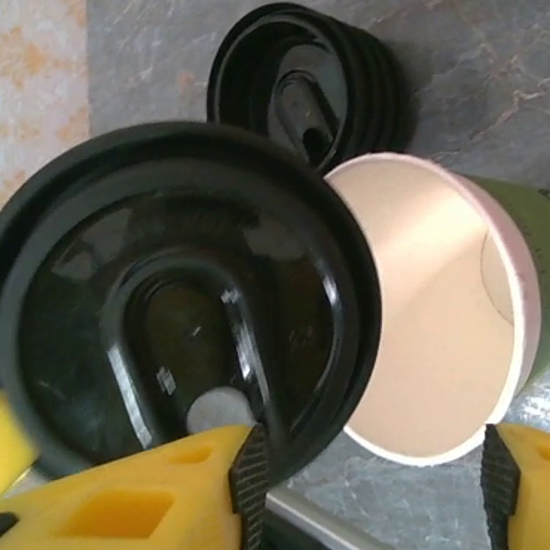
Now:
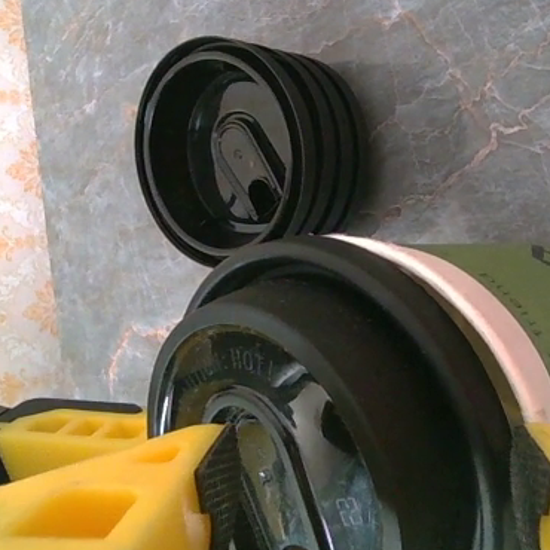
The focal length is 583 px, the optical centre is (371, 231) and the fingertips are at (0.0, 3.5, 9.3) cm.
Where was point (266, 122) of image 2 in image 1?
[322, 80]
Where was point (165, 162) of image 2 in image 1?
[230, 111]
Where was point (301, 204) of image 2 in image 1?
[349, 149]
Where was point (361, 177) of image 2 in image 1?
[400, 133]
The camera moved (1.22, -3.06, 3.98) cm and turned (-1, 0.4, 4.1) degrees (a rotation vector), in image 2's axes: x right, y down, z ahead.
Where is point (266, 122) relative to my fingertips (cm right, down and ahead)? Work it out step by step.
Same point in image 1: (322, 80)
Lens distortion: small
Without the rotation = (322, 80) rotated by (1, -0.4, -4.1) degrees = (307, 73)
Shift in y = 73 - 122 = -49 px
Pixels from centre = 73 - 231 = -158 px
Depth = (focal length * move down - pixels from centre * move ahead) / shift = (583 * (-3.06) - (-158) * 3.98) / (-49) = (-1783.98 - (-628.84)) / (-49) = -1155.14 / (-49) = 23.6 cm
Right of the camera = (x - centre x) * depth / focal length = (266 - 371) * 23.6 / 583 = -4.3 cm
Down from the camera = (y - centre y) * depth / focal length = (122 - 231) * 23.6 / 583 = -4.4 cm
From the fingertips = (right, down, depth) - fingertips = (-4.3, -4.4, 23.6) - (0.0, 3.5, 9.3) = (-4.3, -7.9, 14.3) cm
Is that point where the fingertips would close? no
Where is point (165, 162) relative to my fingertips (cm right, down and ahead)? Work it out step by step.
Same point in image 1: (230, 111)
Lens distortion: small
Without the rotation = (230, 111) rotated by (1, -0.4, -4.1) degrees = (217, 111)
Shift in x = 217 - 165 = 52 px
Pixels from centre = 217 - 371 = -154 px
Depth = (focal length * move right - pixels from centre * move ahead) / shift = (583 * 1.22 - (-154) * 3.98) / 52 = (711.26 - (-612.92)) / 52 = 1324.18 / 52 = 25.5 cm
Right of the camera = (x - centre x) * depth / focal length = (165 - 371) * 25.5 / 583 = -9.0 cm
Down from the camera = (y - centre y) * depth / focal length = (162 - 231) * 25.5 / 583 = -3.0 cm
From the fingertips = (right, down, depth) - fingertips = (-9.0, -3.0, 25.5) - (0.0, 3.5, 9.3) = (-9.0, -6.5, 16.2) cm
Is that point where the fingertips would close? no
